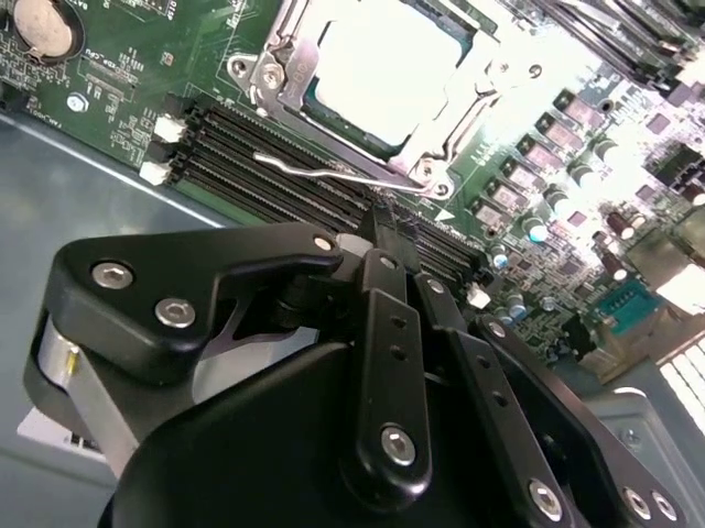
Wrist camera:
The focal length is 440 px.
**Tell me the distance from the camera to the spot at (134,370).
A. 69 mm
B. 34 mm
C. 8 mm
D. 17 mm**
A

**I want to know how far the cpu seen at (380,66) is from the camera.
A. 757 mm
B. 261 mm
C. 153 mm
D. 445 mm**
C

**Estimate how far from the lens the motherboard seen at (122,99) is.
A. 173 mm
B. 98 mm
C. 306 mm
D. 540 mm**
A

**Depth to the spot at (311,475), please.
A. 61 mm
B. 120 mm**
A

**camera to the spot at (419,155) distance pls
A. 306 mm
B. 547 mm
C. 172 mm**
C

